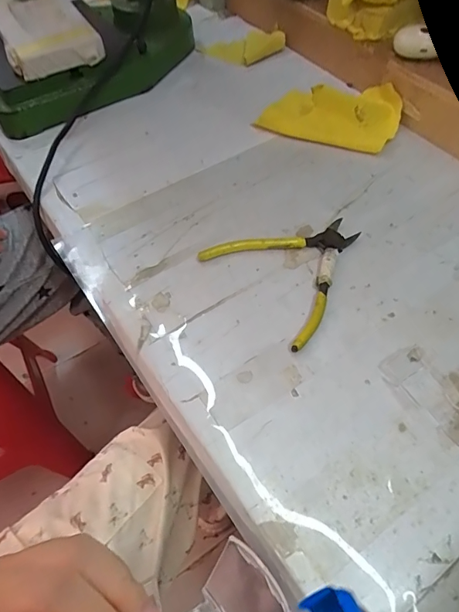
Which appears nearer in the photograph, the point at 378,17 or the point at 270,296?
the point at 270,296

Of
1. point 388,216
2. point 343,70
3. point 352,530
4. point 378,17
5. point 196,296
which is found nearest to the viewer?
point 352,530

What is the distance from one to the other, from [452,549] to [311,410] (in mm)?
123

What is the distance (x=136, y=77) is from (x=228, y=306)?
386 millimetres

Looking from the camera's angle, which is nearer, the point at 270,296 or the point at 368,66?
the point at 270,296

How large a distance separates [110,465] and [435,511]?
0.354 meters

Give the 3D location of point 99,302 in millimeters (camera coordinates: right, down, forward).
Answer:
(-118, -3, 393)

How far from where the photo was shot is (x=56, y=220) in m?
0.458

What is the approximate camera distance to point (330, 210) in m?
0.461

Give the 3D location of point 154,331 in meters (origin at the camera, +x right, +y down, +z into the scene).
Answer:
(-0.065, 0.022, 0.374)

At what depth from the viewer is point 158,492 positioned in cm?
49.3

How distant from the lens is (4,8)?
24.56 inches

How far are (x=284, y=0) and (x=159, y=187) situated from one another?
15.48 inches

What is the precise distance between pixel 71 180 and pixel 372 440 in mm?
405

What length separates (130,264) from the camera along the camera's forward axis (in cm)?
41.7

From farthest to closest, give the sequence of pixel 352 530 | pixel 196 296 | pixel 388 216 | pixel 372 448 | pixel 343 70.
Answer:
1. pixel 343 70
2. pixel 388 216
3. pixel 196 296
4. pixel 372 448
5. pixel 352 530

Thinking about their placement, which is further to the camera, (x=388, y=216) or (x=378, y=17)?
(x=378, y=17)

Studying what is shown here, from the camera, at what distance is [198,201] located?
0.464 meters

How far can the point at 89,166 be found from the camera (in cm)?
49.9

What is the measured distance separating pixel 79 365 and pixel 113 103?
0.800m

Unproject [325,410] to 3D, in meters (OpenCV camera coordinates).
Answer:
(0.074, 0.081, 0.336)

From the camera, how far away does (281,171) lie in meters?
0.487

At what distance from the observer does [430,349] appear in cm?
36.0
